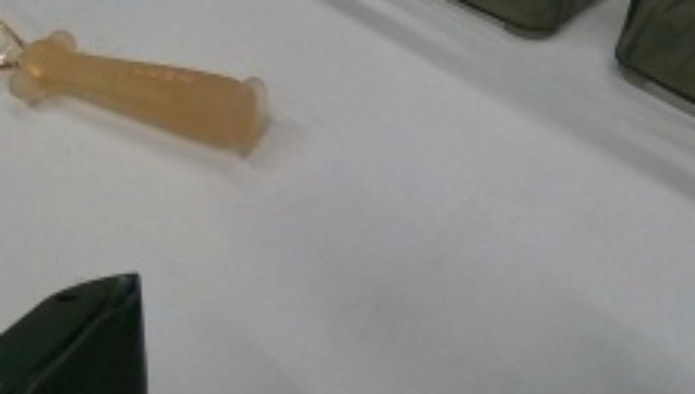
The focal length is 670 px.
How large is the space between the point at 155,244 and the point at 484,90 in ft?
0.348

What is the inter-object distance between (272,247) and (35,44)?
107mm

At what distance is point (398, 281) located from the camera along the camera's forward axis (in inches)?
6.22

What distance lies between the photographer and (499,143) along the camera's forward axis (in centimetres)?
18.9

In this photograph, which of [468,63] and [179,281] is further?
[468,63]

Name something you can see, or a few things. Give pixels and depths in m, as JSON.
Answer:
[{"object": "scoop", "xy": [87, 72], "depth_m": 0.202}]

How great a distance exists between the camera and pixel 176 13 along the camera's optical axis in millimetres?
240

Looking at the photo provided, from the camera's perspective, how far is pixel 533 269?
0.158 metres

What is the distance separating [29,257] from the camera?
16.8cm

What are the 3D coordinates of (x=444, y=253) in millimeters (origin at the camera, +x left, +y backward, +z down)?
(-24, -163, 14)

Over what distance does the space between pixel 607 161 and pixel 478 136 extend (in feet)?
0.117

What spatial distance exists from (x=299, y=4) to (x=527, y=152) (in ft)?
0.334

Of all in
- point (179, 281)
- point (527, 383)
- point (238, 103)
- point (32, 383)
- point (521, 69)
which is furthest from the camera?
point (521, 69)

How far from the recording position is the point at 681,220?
16.7 centimetres

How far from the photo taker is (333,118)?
0.199m

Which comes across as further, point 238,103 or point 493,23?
point 493,23

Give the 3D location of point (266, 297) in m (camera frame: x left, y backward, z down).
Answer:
(0.019, -0.157, 0.024)

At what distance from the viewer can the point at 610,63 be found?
0.211 meters
